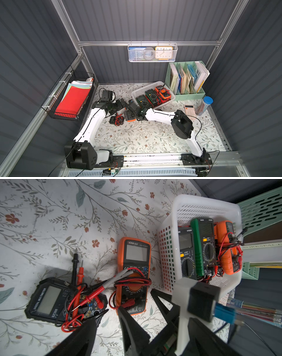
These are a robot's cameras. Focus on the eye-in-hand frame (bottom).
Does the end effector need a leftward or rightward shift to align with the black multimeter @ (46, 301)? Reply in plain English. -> Horizontally, the black multimeter @ (46, 301) is offset from the gripper to the left.
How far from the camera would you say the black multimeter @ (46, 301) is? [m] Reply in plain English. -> The black multimeter @ (46, 301) appears at a camera distance of 0.163 metres.
